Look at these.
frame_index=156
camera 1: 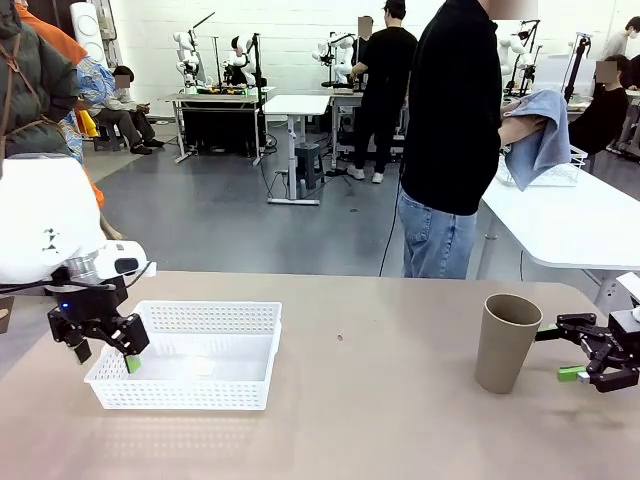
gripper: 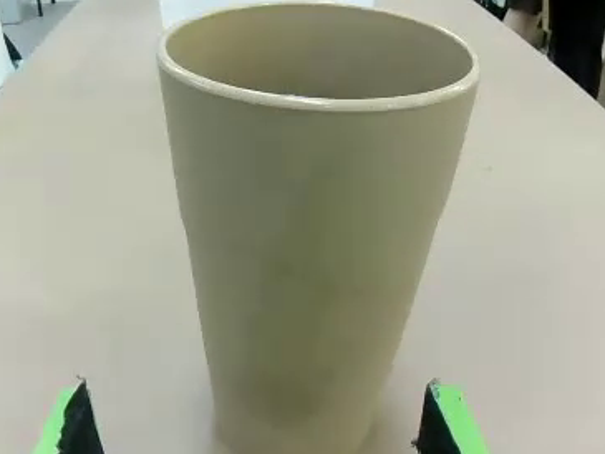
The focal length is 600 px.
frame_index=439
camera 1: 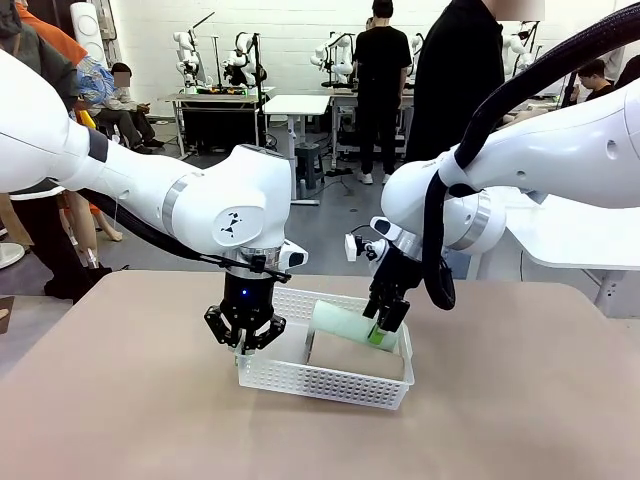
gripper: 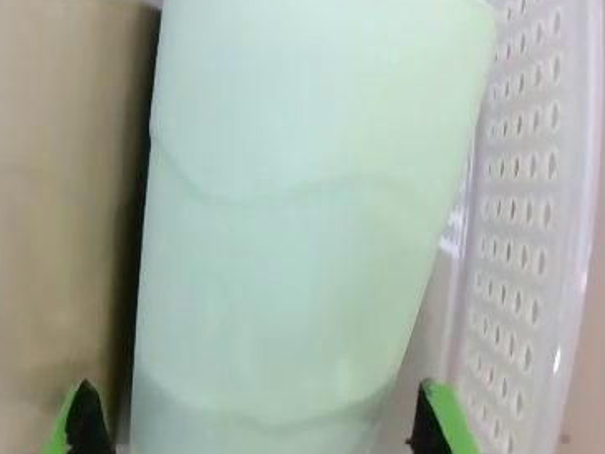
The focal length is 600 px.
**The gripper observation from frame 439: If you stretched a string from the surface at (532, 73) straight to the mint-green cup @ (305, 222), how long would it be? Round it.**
3 in.

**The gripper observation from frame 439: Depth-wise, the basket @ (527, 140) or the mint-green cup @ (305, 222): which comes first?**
The mint-green cup.

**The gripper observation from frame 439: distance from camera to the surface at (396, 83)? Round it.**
4 in.

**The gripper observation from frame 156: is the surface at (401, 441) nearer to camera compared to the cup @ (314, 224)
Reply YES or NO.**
NO.

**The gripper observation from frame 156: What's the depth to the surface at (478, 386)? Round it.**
10 in.

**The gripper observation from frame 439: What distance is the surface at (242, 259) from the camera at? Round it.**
5 in.

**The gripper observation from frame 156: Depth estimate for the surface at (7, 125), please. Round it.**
18 in.

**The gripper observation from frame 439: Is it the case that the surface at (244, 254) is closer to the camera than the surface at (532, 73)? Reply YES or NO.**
YES.

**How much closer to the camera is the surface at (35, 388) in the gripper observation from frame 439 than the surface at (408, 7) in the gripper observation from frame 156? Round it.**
26 in.

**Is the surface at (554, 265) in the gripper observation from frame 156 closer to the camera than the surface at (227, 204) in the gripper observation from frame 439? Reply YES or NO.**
NO.

